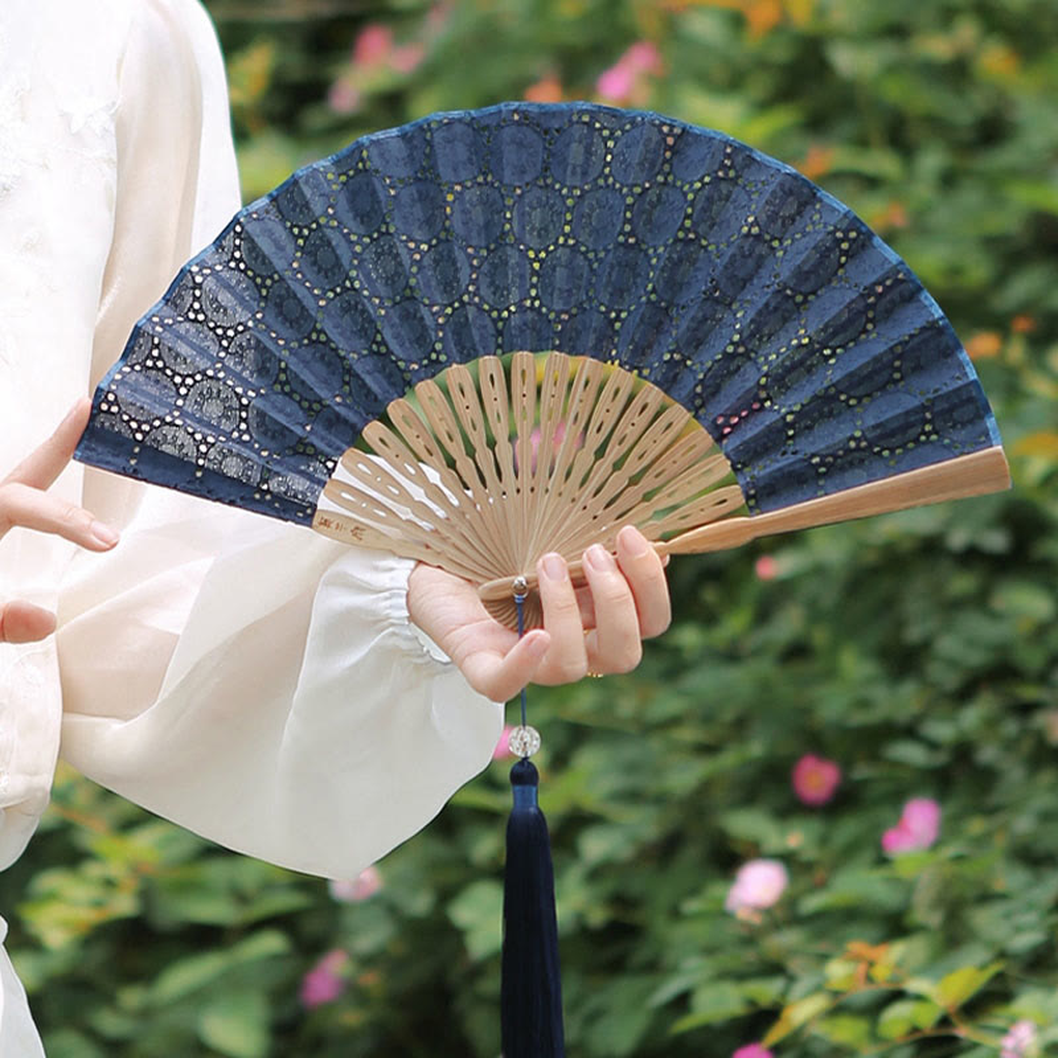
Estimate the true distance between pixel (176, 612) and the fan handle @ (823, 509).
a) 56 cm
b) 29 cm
b)
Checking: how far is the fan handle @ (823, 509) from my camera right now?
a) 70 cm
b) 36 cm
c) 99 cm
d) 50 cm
c)
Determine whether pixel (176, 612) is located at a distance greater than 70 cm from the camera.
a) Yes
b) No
a)
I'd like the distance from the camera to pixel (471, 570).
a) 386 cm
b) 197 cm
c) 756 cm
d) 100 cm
d)
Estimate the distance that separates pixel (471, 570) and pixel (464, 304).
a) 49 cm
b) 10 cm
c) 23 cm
b)
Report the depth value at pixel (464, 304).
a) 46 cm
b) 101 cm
b)
